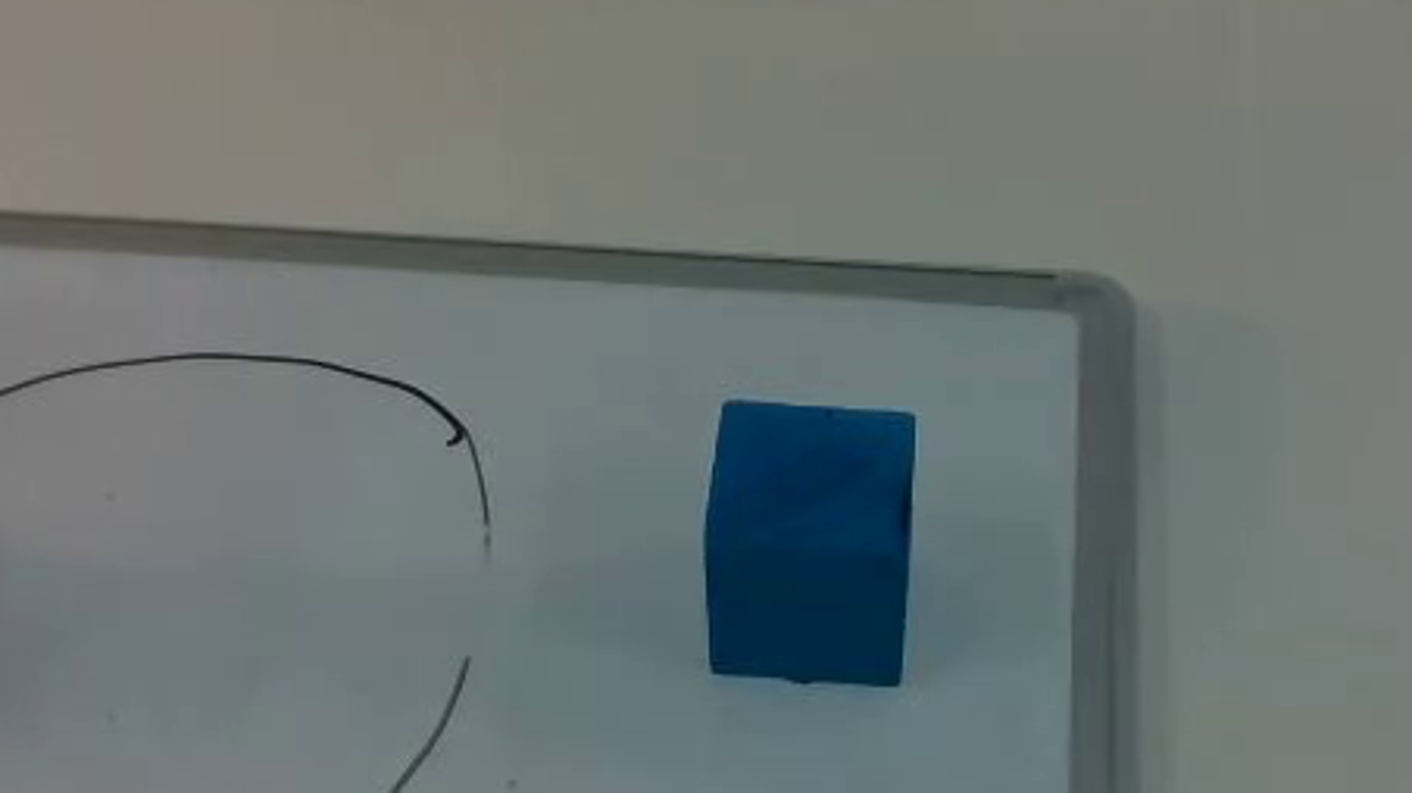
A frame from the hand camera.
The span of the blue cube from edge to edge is 5 centimeters.
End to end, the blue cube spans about 7 centimeters.
